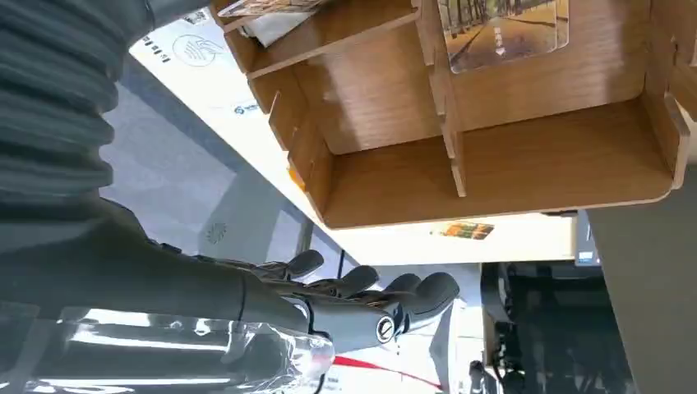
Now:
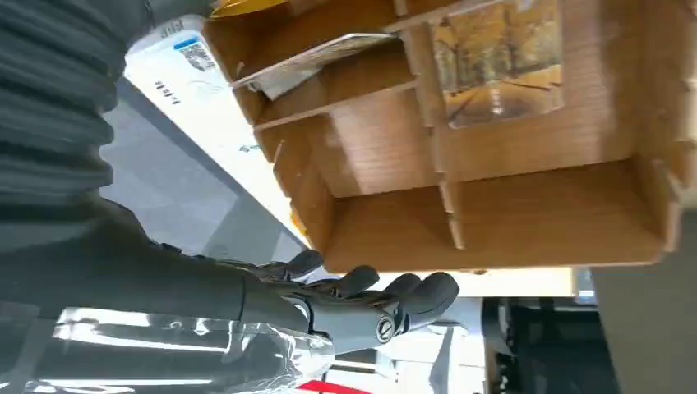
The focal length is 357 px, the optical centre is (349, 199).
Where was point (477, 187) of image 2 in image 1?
[480, 136]
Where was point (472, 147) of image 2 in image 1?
[474, 93]
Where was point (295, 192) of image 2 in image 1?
[292, 146]
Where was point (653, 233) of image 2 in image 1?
[660, 171]
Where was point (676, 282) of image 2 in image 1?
[678, 232]
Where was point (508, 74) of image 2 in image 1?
[511, 10]
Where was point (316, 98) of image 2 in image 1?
[311, 41]
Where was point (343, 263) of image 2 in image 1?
[343, 218]
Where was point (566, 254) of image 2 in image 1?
[571, 196]
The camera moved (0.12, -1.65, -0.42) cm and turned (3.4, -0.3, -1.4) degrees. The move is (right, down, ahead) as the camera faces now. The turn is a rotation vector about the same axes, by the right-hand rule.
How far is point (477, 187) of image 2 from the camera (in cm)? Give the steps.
Match in image 1: (480, 136)
Lens distortion: small
Without the rotation = (480, 136) rotated by (-3.4, 0.3, 1.4) degrees = (482, 161)
Disparity in y = 161 - 187 = -26 px
Pixels from centre = 161 - 199 = -38 px
Depth = (focal length * move down - pixels from centre * move ahead) / disparity = (357 * (-1.65) - (-38) * (-0.42)) / (-26) = (-589.05 - 15.96) / (-26) = -605.01 / (-26) = 23.3 cm
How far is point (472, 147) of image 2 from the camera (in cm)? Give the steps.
Match in image 1: (474, 93)
Lens distortion: small
Without the rotation = (474, 93) rotated by (-3.4, 0.3, 1.4) degrees = (476, 119)
Disparity in y = 119 - 147 = -28 px
Pixels from centre = 119 - 199 = -80 px
Depth = (focal length * move down - pixels from centre * move ahead) / disparity = (357 * (-1.65) - (-80) * (-0.42)) / (-28) = (-589.05 - 33.6) / (-28) = -622.65 / (-28) = 22.2 cm
